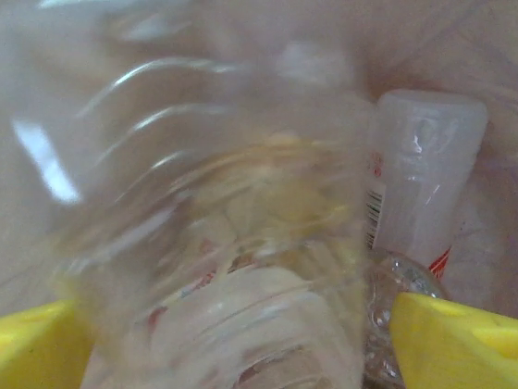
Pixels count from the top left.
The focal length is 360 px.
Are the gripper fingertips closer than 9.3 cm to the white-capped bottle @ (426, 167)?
no
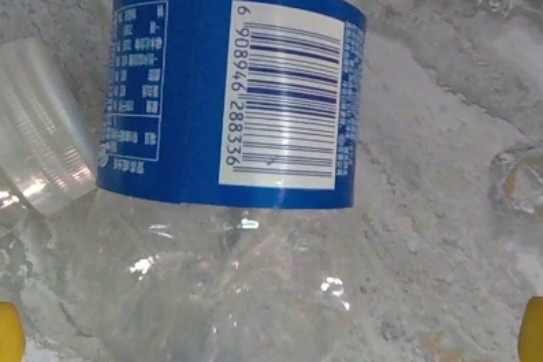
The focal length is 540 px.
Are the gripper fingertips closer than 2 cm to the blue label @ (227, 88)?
no
